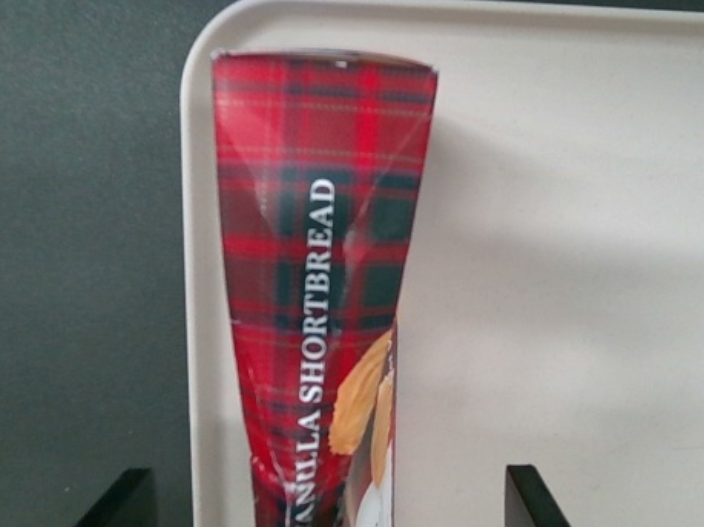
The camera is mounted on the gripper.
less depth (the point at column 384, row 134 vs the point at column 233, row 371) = the point at column 384, row 134
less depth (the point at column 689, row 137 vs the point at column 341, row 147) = the point at column 341, row 147
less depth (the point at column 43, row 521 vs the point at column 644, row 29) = the point at column 644, row 29
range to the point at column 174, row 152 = 21.0cm
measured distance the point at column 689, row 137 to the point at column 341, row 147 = 16.3cm
